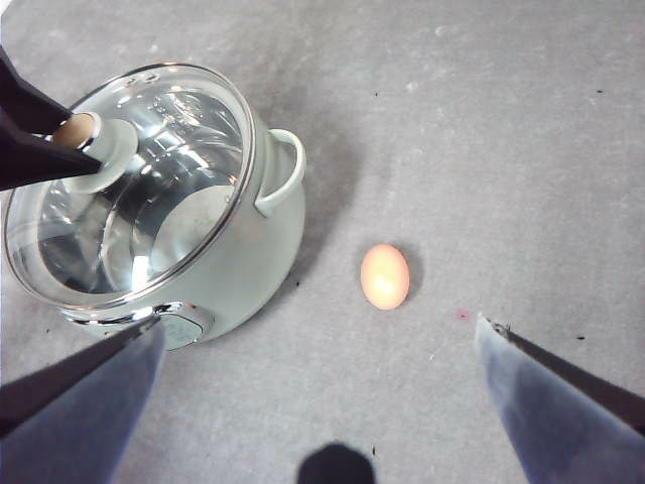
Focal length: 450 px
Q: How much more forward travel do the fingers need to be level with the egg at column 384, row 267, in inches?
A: 9.4 inches
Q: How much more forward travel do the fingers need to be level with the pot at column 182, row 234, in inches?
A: 13.1 inches
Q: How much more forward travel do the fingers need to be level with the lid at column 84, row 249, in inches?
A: 11.6 inches
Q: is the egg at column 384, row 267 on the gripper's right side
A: Yep
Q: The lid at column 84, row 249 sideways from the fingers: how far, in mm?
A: 239 millimeters left
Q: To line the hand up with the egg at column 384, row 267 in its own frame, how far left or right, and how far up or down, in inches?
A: 1.8 inches right; 3.5 inches down
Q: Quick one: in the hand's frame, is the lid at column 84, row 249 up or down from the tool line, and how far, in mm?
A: 96 millimeters down
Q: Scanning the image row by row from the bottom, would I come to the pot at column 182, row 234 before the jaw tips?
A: Nope
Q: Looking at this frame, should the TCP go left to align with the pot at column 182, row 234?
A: Yep
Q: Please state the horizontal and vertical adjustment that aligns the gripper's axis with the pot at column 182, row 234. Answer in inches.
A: 6.1 inches left; 3.7 inches down
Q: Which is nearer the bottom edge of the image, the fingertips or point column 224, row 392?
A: Point column 224, row 392
